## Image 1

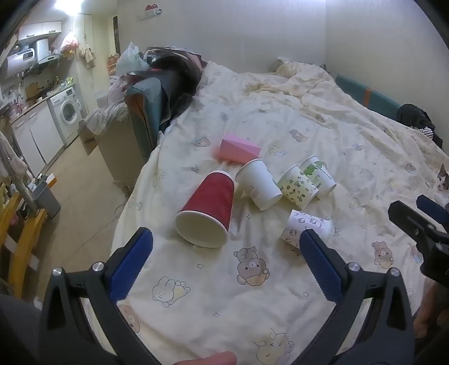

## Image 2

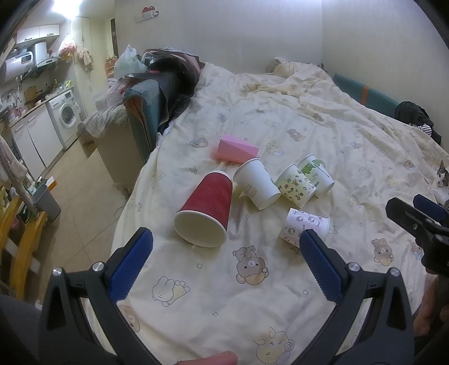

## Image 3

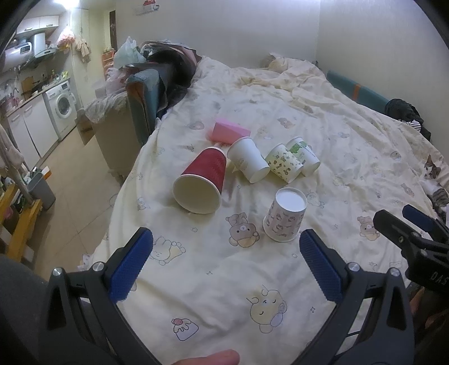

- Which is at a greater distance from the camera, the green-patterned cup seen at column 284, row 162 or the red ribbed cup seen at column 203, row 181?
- Between the green-patterned cup seen at column 284, row 162 and the red ribbed cup seen at column 203, row 181, the object deeper in the scene is the green-patterned cup.
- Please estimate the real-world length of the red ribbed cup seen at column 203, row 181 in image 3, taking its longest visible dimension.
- Lengthwise, the red ribbed cup seen at column 203, row 181 in image 3 comes in at around 0.128 m.
